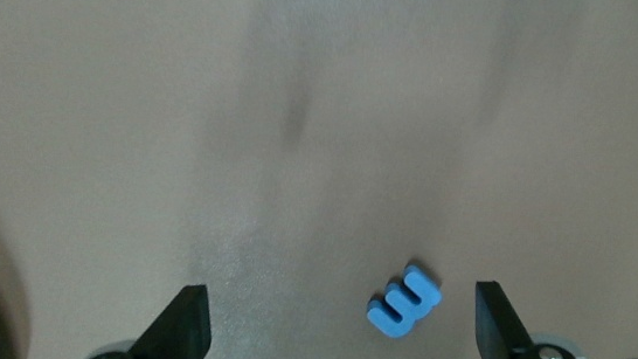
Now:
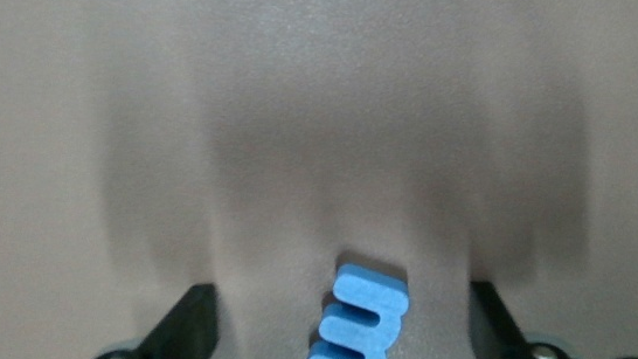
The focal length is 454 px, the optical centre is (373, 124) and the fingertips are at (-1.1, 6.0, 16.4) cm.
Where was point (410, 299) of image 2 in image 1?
[441, 297]
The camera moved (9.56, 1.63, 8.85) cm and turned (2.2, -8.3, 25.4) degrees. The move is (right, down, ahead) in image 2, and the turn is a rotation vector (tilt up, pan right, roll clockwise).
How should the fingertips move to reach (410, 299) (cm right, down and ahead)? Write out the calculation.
In image 1: (441, 297)
Lens distortion: small
Without the rotation = (441, 297) rotated by (-2.2, 8.3, -25.4) degrees = (587, 261)
Disparity in x = 587 - 410 = 177 px
Pixels from centre = 587 - 373 = 214 px
Depth = (focal length * move right - pixels from centre * move ahead) / disparity = (454 * 9.56 - 214 * 8.85) / 177 = (4340.24 - 1893.9) / 177 = 2446.34 / 177 = 13.8 cm
Right of the camera = (x - centre x) * depth / focal length = (410 - 373) * 13.8 / 454 = 1.1 cm
Down from the camera = (y - centre y) * depth / focal length = (299 - 124) * 13.8 / 454 = 5.3 cm
Offset = (right, down, depth) - fingertips = (1.1, 5.3, 13.8) - (-1.1, 6.0, 16.4) = (2.2, -0.7, -2.6) cm
If I closed now, would that point be between the fingertips? maybe
